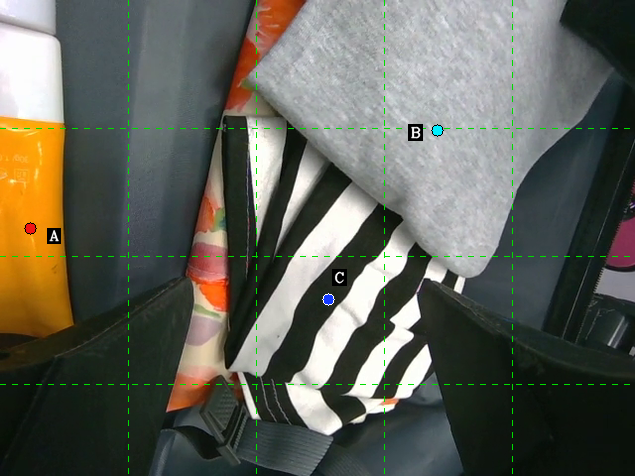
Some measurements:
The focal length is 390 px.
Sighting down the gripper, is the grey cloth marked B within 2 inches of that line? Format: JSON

{"answer": false}

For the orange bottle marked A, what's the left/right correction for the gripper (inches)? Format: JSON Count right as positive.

{"right_in": -3.7}

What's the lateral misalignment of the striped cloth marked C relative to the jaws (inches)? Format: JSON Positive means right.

{"right_in": 0.4}

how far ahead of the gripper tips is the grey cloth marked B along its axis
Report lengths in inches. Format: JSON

{"answer_in": 2.6}

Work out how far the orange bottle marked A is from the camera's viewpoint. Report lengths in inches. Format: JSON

{"answer_in": 5.2}

